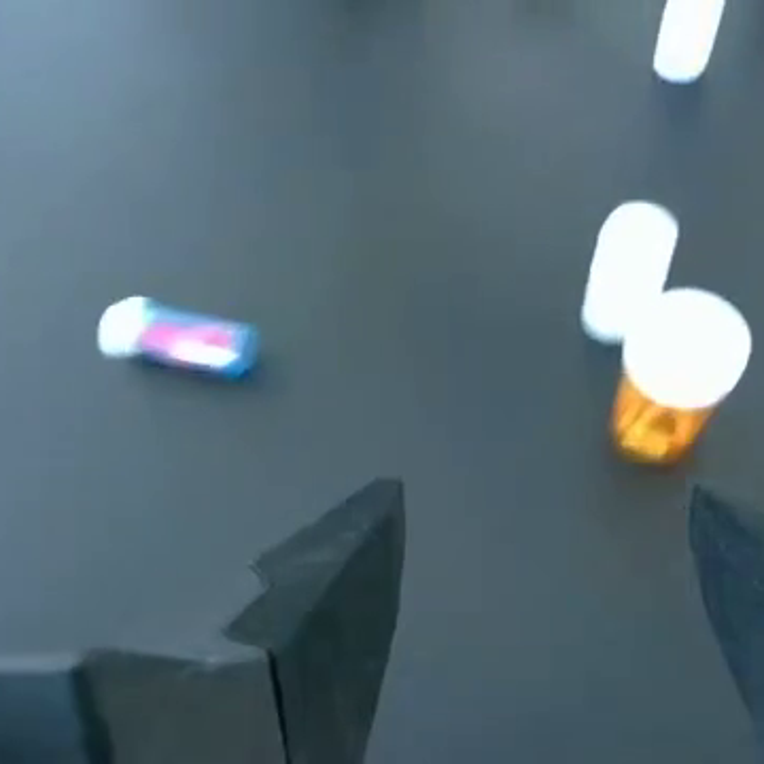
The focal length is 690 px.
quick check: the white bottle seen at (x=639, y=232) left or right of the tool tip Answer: right
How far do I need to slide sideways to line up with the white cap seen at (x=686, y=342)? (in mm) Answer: right by 64 mm
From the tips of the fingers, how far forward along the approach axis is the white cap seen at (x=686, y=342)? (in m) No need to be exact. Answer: 0.15 m
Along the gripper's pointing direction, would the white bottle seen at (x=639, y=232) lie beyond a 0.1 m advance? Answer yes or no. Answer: yes
